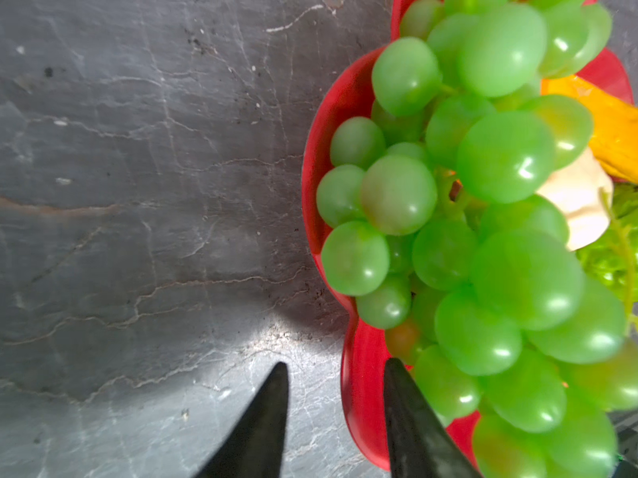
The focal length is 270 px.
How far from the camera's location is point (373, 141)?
0.305 feet

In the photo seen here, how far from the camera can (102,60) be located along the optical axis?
10.2 centimetres

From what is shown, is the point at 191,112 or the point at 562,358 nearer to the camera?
the point at 562,358

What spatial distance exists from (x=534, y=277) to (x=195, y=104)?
5.17 inches

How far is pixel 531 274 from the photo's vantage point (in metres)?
0.060

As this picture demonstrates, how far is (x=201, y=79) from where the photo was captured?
0.374ft

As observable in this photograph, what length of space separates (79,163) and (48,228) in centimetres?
2.4

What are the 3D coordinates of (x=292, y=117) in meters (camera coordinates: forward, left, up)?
(0.130, 0.012, 0.056)

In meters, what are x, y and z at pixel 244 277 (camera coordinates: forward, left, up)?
(0.129, 0.034, -0.017)

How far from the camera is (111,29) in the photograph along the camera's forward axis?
0.102 meters

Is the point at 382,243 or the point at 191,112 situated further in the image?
the point at 191,112

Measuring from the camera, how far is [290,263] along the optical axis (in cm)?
13.7

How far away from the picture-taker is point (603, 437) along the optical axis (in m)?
0.069

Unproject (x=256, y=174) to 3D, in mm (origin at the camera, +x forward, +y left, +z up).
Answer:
(126, 29, 29)

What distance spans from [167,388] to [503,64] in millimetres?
162

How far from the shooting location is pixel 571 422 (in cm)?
7.3

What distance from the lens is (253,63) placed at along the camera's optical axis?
0.398 ft

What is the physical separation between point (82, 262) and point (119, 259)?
11mm

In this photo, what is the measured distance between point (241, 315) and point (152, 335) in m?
0.035

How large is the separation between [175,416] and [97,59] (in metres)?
0.137

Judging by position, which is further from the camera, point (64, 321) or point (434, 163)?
point (64, 321)
